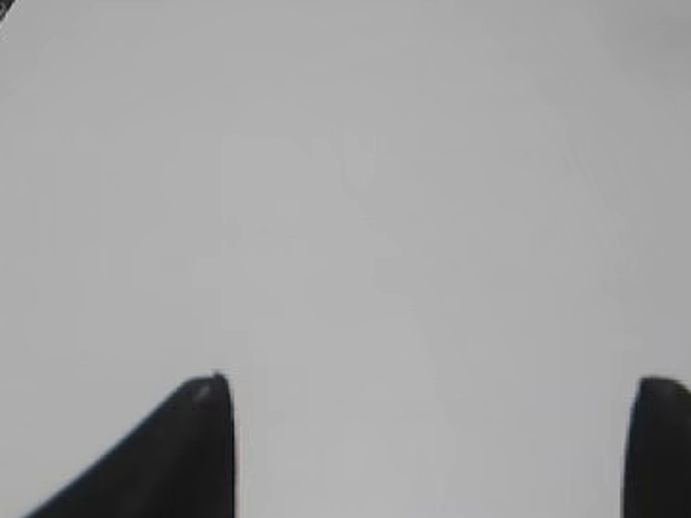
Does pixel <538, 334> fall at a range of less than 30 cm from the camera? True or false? False
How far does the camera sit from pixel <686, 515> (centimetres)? About 9.5 cm
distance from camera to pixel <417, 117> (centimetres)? About 50.5 cm
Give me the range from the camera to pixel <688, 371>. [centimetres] About 39.9 cm
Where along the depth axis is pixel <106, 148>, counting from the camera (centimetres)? About 49.7 cm
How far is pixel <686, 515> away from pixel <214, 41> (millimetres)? About 494 mm
